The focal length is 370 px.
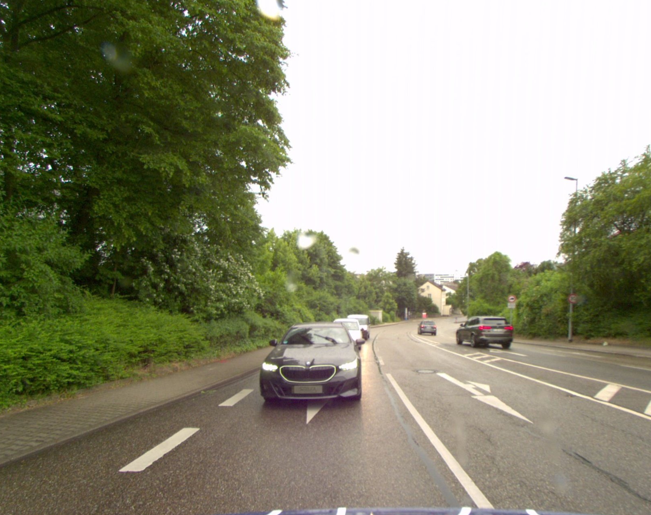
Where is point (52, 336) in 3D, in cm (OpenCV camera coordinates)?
(-556, 164, 765)

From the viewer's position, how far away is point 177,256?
1290cm

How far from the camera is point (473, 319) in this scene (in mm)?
47563

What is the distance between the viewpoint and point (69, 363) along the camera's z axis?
6766mm

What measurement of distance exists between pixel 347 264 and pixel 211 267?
5069 centimetres

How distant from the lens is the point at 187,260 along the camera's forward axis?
46.2ft

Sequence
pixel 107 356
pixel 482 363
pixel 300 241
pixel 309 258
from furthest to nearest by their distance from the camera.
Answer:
pixel 300 241
pixel 309 258
pixel 482 363
pixel 107 356

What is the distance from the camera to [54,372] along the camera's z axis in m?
6.59

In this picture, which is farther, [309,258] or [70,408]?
[309,258]

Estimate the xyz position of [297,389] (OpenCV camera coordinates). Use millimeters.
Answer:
(-458, 2215, 5957)

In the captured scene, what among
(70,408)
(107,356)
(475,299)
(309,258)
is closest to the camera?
(70,408)

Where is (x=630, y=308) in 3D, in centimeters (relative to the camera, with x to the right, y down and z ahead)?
(1701, 280, 1950)

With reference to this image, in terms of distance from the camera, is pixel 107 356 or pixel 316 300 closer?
pixel 107 356

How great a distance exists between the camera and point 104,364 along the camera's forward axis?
752 centimetres

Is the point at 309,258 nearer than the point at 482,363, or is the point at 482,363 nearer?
the point at 482,363

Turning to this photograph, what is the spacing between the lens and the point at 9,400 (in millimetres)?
6015

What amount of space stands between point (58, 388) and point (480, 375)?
9859 millimetres

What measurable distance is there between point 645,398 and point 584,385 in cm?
156

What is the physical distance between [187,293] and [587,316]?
72.9 ft

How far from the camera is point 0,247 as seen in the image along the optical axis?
692 centimetres

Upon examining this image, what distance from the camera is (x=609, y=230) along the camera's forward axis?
18.4 meters

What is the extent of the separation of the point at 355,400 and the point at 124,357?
18.0ft

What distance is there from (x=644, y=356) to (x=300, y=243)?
41900 millimetres
